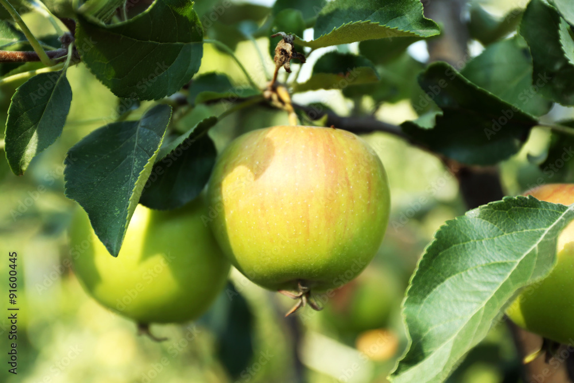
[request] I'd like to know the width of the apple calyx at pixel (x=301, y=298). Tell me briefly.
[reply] Maybe 1.9 cm.
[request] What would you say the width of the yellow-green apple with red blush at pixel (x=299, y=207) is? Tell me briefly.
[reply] About 6.9 cm.
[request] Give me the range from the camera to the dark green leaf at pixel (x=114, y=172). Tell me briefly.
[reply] 23.3 cm from the camera.
